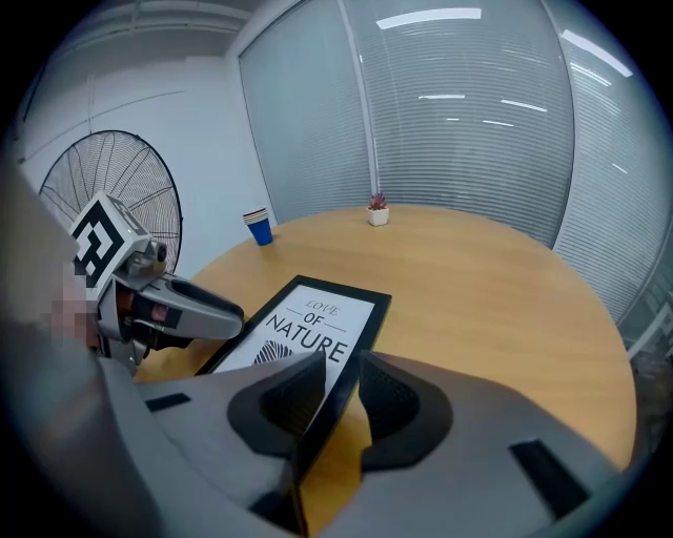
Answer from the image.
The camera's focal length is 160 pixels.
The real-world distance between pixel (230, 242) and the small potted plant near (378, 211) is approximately one hundred fifty centimetres.
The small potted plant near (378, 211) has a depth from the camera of forty-one centimetres.
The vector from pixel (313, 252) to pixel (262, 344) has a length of twenty-three centimetres.
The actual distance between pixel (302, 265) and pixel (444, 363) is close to twenty-seven centimetres.
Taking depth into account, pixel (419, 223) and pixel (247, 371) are fifty centimetres apart.
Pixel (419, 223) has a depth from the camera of forty-two centimetres.
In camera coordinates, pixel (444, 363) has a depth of twelve centimetres.
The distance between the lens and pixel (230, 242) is one hundred thirty-six centimetres.
